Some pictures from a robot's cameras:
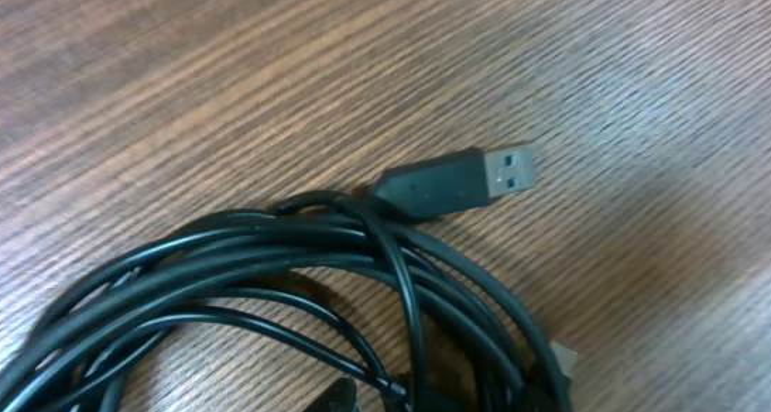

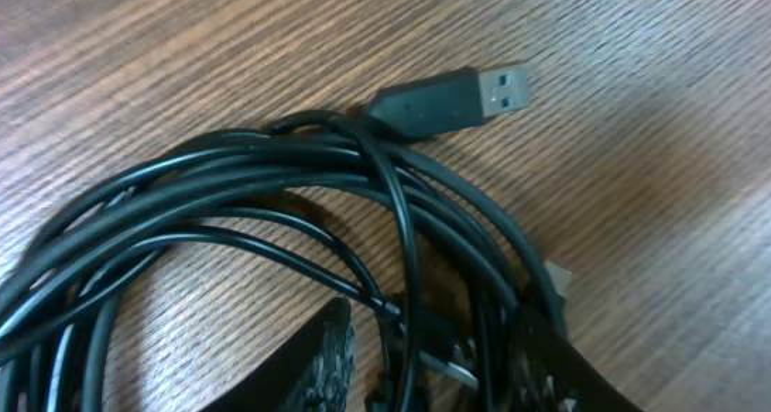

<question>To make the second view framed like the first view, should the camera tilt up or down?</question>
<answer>up</answer>
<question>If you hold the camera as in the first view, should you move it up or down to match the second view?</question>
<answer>down</answer>
